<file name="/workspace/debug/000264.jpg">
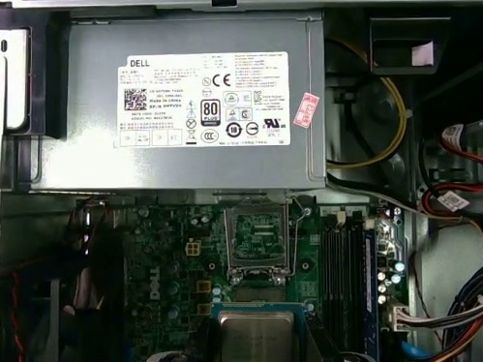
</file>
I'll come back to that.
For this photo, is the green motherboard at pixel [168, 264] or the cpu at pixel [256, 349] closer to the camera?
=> It looks like the cpu is nearer.
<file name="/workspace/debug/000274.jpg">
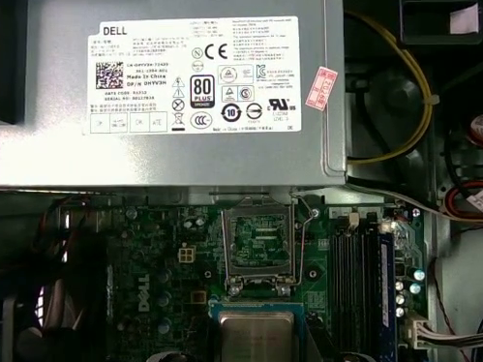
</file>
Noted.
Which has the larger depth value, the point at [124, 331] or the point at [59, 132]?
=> That would be the point at [124, 331].
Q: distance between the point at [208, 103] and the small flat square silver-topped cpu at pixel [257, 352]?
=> About 9.7 cm.
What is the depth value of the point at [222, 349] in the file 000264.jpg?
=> Close to 14.8 cm.
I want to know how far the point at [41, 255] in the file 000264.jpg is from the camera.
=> Looks like 19.7 cm.
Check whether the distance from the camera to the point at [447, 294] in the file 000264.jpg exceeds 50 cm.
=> no
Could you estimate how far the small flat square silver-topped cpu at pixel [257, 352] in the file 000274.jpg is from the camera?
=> I'd estimate 15.0 cm.
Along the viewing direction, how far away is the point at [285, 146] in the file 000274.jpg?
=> About 13.7 cm from the camera.
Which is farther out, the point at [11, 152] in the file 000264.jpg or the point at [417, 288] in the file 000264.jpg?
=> That would be the point at [417, 288] in the file 000264.jpg.
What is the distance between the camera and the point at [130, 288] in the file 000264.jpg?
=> It's about 30.9 cm away.
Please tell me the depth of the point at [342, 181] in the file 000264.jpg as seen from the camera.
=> It's about 30.9 cm away.
